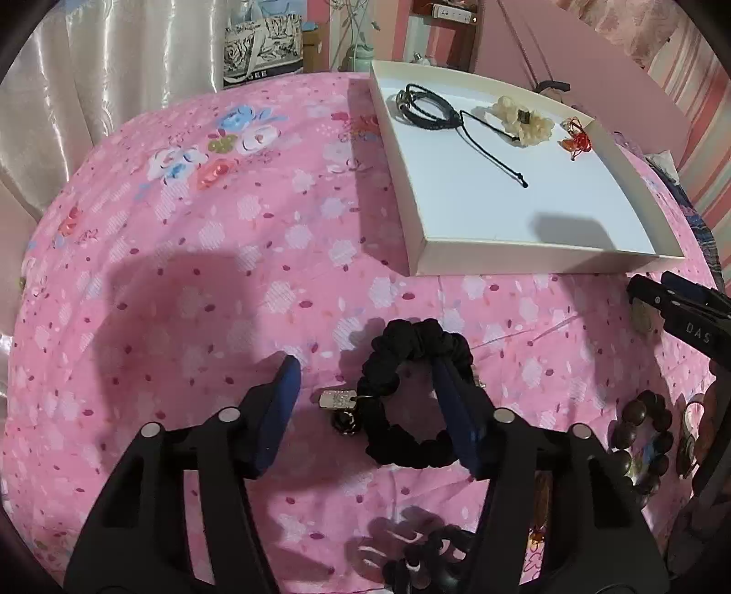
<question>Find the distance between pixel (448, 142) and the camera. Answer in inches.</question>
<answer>8.1</answer>
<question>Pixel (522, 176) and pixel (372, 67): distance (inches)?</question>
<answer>6.8</answer>
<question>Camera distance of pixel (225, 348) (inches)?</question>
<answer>4.9</answer>
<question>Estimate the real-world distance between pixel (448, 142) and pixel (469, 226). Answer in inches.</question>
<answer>3.6</answer>
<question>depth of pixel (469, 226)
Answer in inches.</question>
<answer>6.6</answer>
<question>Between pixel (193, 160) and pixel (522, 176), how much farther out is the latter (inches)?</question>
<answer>1.0</answer>
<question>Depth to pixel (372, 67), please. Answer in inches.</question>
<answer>8.3</answer>
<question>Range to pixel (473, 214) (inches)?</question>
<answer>6.8</answer>
